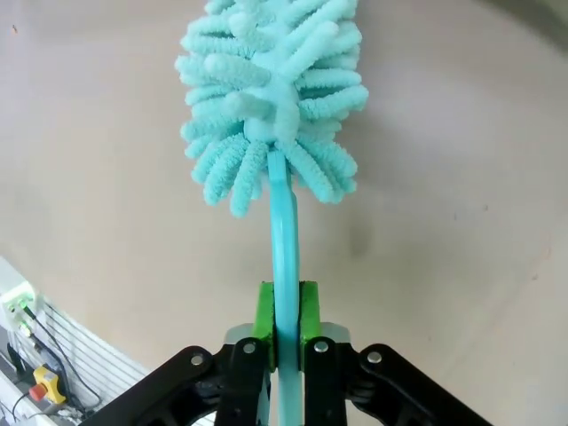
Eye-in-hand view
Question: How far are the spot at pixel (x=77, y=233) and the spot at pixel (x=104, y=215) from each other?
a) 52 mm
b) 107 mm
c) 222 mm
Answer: a) 52 mm

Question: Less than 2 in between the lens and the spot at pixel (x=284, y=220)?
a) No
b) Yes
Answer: a) No

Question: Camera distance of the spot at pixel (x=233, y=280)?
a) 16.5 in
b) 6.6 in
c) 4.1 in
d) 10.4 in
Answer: d) 10.4 in

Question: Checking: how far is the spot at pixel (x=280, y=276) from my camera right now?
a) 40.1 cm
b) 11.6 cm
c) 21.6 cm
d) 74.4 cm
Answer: b) 11.6 cm

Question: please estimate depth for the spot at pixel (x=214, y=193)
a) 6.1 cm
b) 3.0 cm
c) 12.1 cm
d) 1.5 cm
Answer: c) 12.1 cm

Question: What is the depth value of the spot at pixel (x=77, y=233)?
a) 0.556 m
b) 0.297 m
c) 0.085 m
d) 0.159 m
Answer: b) 0.297 m

